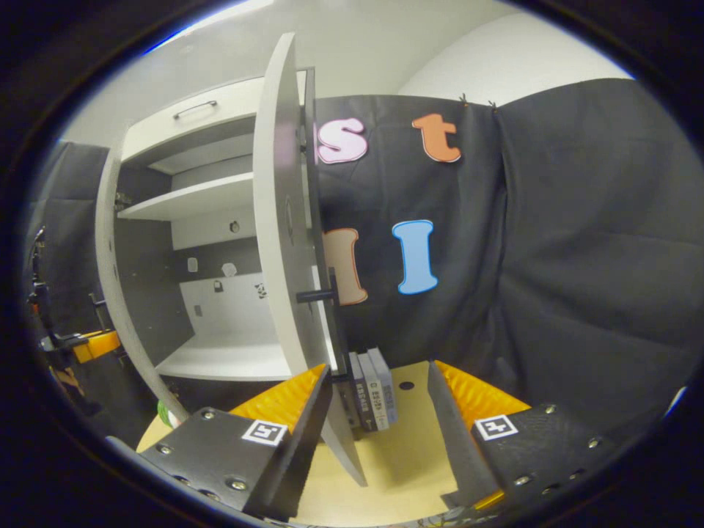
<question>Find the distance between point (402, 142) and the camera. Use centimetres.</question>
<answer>Approximately 55.9 cm.</answer>
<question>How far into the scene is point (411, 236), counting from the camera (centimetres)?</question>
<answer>Roughly 57.9 cm.</answer>
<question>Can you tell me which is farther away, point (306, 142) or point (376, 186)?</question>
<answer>Point (376, 186), by depth.</answer>
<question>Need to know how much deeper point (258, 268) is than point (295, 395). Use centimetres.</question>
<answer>Something like 38.8 cm.</answer>
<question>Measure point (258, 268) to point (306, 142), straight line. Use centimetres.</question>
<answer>Roughly 32.6 cm.</answer>
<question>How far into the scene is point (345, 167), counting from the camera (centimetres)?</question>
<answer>Roughly 57.0 cm from the viewpoint.</answer>
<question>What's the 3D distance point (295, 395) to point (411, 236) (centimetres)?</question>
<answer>Close to 53.5 cm.</answer>
